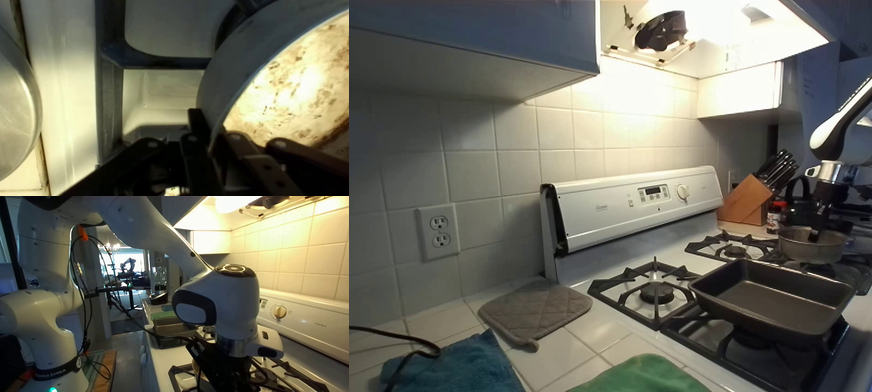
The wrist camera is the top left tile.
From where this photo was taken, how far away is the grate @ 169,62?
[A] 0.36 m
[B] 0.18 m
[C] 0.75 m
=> [B]
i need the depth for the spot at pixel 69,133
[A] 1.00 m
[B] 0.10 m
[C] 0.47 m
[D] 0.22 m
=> [D]
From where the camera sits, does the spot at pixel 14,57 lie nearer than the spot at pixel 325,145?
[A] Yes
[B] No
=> [A]
